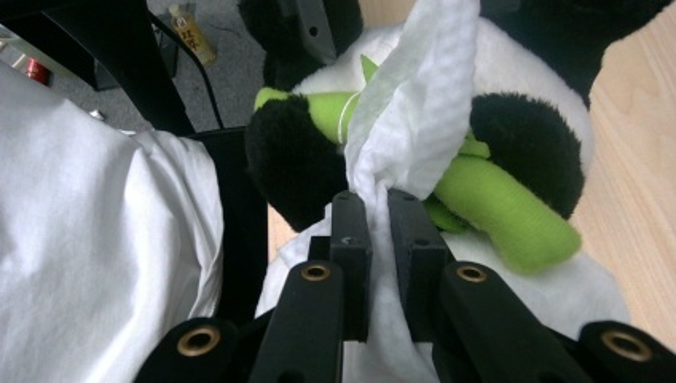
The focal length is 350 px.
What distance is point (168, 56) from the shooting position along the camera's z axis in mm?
1215

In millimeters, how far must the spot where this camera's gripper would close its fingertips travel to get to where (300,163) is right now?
33

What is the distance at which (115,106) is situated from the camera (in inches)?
46.71

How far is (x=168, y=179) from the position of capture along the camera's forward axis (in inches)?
13.45

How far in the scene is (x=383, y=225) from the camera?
9.6cm

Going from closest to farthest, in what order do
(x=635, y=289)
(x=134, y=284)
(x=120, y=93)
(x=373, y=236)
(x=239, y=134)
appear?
(x=373, y=236) < (x=635, y=289) < (x=134, y=284) < (x=239, y=134) < (x=120, y=93)

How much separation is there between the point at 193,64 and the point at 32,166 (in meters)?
1.068

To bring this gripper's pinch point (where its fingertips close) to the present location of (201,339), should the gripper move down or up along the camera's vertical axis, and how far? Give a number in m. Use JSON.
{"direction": "down", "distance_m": 0.018}

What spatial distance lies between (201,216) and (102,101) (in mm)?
1151

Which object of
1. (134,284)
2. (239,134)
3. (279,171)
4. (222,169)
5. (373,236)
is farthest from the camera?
(239,134)

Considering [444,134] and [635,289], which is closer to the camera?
[444,134]

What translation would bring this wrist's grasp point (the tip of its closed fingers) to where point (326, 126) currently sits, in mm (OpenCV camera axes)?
(-13, -30, 14)

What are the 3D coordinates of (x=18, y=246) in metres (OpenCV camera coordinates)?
(-0.226, 0.039, 0.244)

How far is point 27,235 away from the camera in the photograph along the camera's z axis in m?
0.249

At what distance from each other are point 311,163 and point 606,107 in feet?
0.689

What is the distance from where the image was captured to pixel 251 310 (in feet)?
1.113

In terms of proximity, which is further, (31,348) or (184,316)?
(184,316)

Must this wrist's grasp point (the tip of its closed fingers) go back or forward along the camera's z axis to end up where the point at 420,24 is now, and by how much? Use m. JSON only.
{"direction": "back", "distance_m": 0.018}

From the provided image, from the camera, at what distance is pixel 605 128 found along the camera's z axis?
0.712 ft

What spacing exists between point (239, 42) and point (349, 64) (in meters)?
1.225

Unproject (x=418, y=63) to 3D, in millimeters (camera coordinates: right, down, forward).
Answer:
(22, -36, 96)

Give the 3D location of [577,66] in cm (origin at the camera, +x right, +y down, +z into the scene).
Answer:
(9.2, -4.8, 13.1)

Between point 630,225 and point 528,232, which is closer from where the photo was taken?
point 528,232

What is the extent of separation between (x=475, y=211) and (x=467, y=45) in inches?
2.09

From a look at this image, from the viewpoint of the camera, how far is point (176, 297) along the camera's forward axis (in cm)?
29.9

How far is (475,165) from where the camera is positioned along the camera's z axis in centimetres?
11.5

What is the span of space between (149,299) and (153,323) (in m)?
0.020
